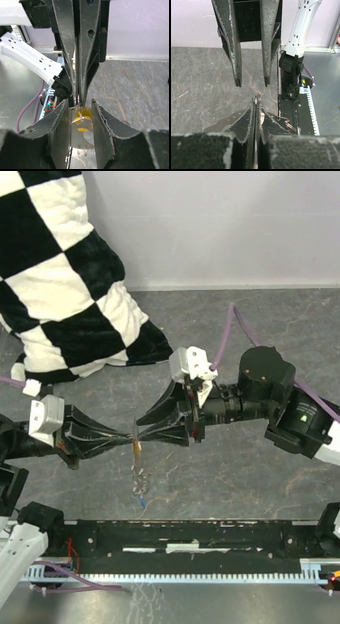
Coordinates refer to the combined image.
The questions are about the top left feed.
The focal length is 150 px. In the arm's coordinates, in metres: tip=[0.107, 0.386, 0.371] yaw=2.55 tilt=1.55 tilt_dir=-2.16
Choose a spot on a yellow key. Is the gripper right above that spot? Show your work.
Yellow key: pixel (85, 113)
Going straight down, the gripper lands at: (81, 117)
Error right in the image ≈ 0.005 m
Error up in the image ≈ 0.005 m
Image right, in the arm's axes = (cos(yaw), sin(yaw)) = (cos(2.55), sin(2.55)) = (-0.830, 0.558)
Image up, in the arm's axes = (-sin(yaw), cos(yaw)) = (-0.558, -0.830)
Move = error right · image right + error up · image up = 0.005 · (-0.830, 0.558) + 0.005 · (-0.558, -0.830) = (-0.007, -0.001) m
Target = tip + move = (0.107, 0.386) + (-0.007, -0.001) = (0.100, 0.385) m
Distance to move = √((-0.007)² + (-0.001)²) = 0.007 m
Lined up (within 0.02 m)? 0.007 < 0.02, so yes
